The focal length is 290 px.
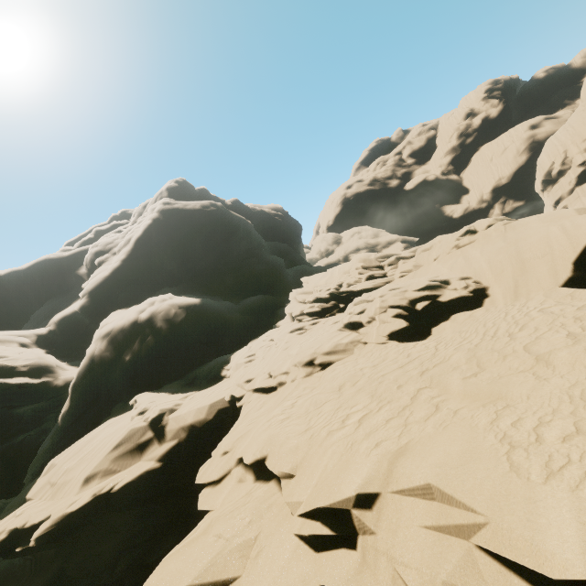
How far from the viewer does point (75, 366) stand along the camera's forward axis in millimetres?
25047

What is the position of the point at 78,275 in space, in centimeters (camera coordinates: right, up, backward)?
(-2785, 232, -3800)

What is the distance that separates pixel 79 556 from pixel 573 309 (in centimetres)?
1914

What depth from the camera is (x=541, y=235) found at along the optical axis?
32.8ft

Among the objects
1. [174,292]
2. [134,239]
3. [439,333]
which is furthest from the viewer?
[134,239]

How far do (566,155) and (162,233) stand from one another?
69.6 metres

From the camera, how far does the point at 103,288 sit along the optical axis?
30.7 meters

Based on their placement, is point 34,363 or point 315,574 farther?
point 34,363

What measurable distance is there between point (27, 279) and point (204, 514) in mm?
43478

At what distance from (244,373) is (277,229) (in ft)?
160

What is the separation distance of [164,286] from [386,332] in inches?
1166

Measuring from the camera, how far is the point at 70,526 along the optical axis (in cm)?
1141

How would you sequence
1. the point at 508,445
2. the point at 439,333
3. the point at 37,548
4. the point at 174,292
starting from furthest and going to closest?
1. the point at 174,292
2. the point at 37,548
3. the point at 439,333
4. the point at 508,445

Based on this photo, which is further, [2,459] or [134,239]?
[134,239]

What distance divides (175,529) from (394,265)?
18098 millimetres

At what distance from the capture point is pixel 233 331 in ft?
87.2

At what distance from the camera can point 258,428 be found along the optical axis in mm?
7945

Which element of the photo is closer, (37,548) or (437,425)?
(437,425)

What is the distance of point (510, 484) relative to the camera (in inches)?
104

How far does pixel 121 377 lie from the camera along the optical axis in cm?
2008

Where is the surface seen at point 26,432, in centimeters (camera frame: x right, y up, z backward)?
(-1984, -1038, -2178)

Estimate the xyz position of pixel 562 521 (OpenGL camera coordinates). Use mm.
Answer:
(1938, -1642, -2105)

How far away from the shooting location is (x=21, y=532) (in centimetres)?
1199
